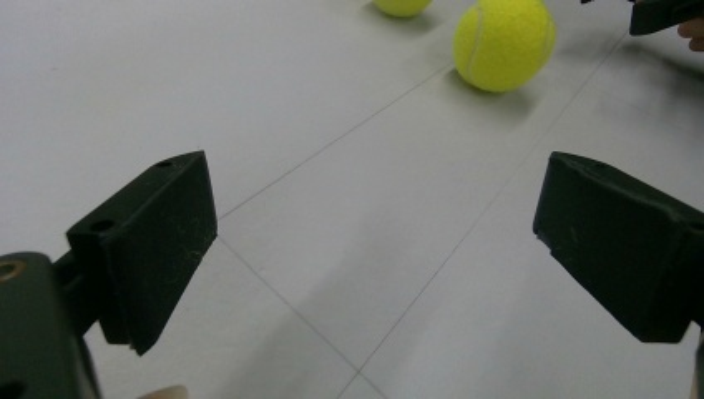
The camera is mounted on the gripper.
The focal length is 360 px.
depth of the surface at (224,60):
25.3 centimeters
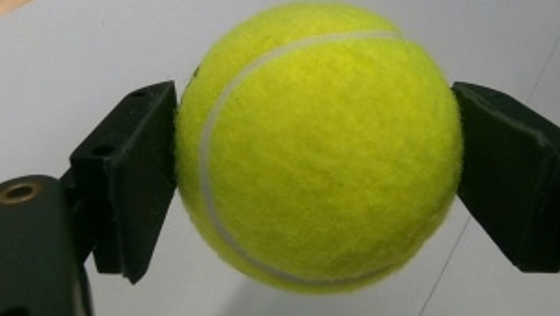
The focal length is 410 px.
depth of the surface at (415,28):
29.5 centimeters
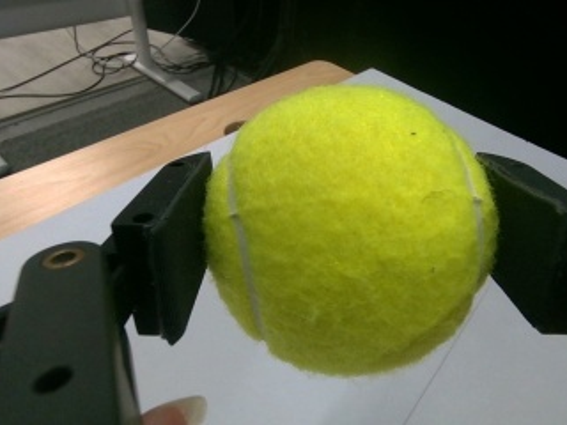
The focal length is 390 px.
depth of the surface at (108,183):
39.8 centimeters
